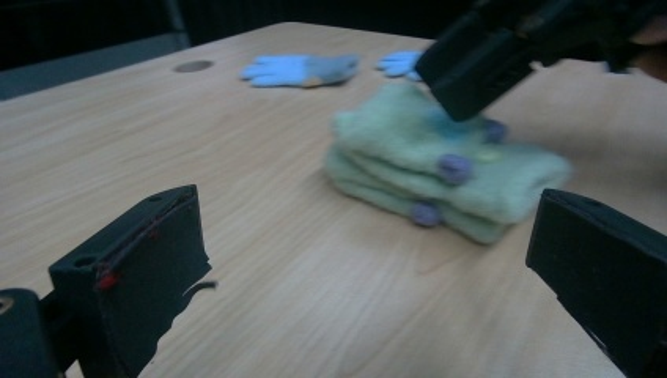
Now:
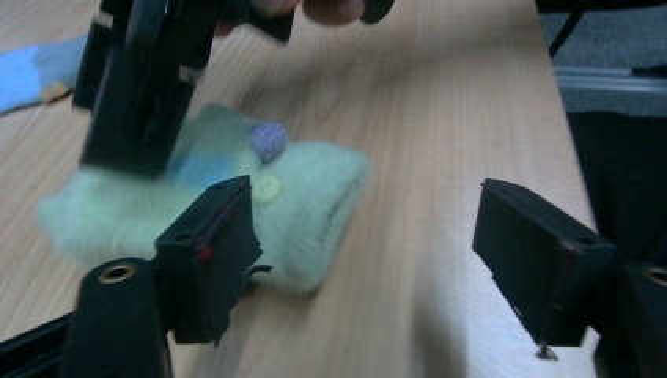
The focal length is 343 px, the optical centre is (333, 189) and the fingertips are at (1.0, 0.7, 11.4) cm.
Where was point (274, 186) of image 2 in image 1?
[494, 155]
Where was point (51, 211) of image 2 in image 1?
[342, 118]
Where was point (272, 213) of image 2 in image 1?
[491, 168]
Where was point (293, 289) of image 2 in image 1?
[474, 237]
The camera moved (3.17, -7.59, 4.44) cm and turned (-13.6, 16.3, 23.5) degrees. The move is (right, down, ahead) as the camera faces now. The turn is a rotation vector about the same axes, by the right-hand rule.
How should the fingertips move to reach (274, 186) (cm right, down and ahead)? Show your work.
Same point in image 1: (494, 155)
Lens distortion: small
Corrected for the turn = (494, 155) rotated by (13.6, -16.3, -23.5) degrees = (353, 34)
Disparity in y = 34 - 186 = -152 px
Pixels from centre = 34 - 189 = -155 px
Depth = (focal length * move down - pixels from centre * move ahead) / disparity = (343 * (-7.59) - (-155) * 4.44) / (-152) = (-2603.37 - (-688.2)) / (-152) = -1915.17 / (-152) = 12.6 cm
Right of the camera = (x - centre x) * depth / focal length = (274 - 333) * 12.6 / 343 = -2.2 cm
Down from the camera = (y - centre y) * depth / focal length = (186 - 189) * 12.6 / 343 = -0.1 cm
Offset = (right, down, depth) - fingertips = (-2.2, -0.1, 12.6) - (1.0, 0.7, 11.4) = (-3.2, -0.8, 1.2) cm
Is that point where the fingertips would close? maybe
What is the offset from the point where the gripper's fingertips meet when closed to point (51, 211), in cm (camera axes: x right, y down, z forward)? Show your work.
Same point in image 1: (342, 118)
Lens distortion: small
Corrected for the turn = (342, 118) rotated by (13.6, -16.3, -23.5) degrees = (189, 47)
Disparity in y = 47 - 211 = -164 px
Pixels from centre = 47 - 189 = -142 px
Depth = (focal length * move down - pixels from centre * move ahead) / disparity = (343 * (-7.59) - (-142) * 4.44) / (-164) = (-2603.37 - (-630.48)) / (-164) = -1972.89 / (-164) = 12.0 cm
Right of the camera = (x - centre x) * depth / focal length = (51 - 333) * 12.0 / 343 = -9.9 cm
Down from the camera = (y - centre y) * depth / focal length = (211 - 189) * 12.0 / 343 = 0.8 cm
Offset = (right, down, depth) - fingertips = (-9.9, 0.8, 12.0) - (1.0, 0.7, 11.4) = (-10.9, 0.1, 0.6) cm
Is that point where the fingertips would close? no
